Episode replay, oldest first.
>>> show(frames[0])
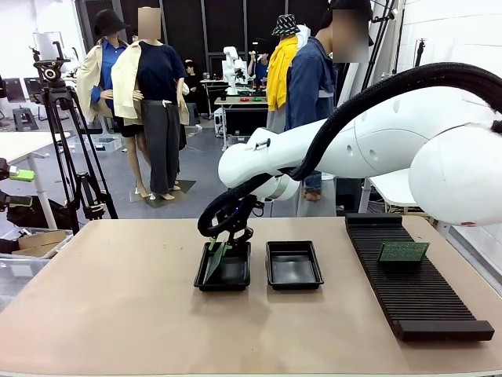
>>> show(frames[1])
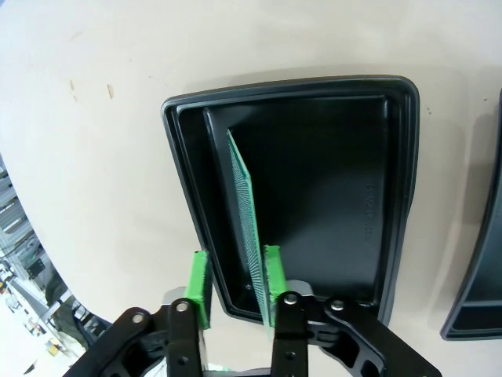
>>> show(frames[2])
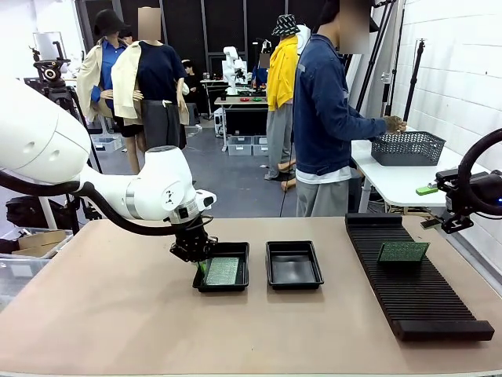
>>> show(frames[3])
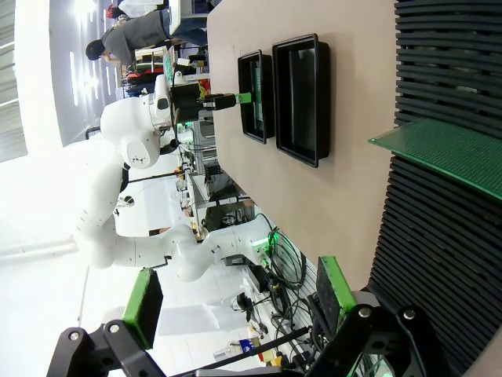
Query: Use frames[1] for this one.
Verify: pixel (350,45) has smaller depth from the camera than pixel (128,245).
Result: Yep
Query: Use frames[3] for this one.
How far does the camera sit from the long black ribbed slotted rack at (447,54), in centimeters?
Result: 17 cm
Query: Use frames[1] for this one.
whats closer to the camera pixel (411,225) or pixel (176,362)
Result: Pixel (176,362)
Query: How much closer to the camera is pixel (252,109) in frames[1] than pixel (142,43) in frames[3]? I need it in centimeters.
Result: 204 cm
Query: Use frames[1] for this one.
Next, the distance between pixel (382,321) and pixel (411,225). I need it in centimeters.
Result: 7 cm
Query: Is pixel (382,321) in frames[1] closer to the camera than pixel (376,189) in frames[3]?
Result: Yep
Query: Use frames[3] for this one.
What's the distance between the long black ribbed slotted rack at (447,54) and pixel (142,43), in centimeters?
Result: 266 cm
